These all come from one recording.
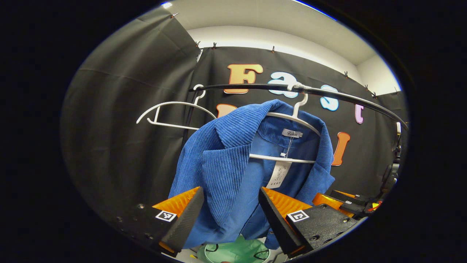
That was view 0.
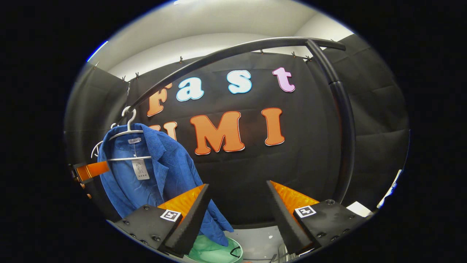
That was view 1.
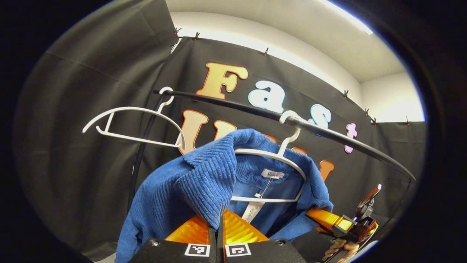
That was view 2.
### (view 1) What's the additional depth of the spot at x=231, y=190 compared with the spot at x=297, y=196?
Looks like 74.8 centimeters.

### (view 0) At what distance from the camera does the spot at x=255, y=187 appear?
Estimated at 22.2 centimeters.

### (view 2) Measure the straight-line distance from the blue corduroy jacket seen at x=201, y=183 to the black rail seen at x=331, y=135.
Roughly 22.6 centimeters.

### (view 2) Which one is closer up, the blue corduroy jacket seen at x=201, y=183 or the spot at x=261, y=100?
The blue corduroy jacket seen at x=201, y=183, it seems.

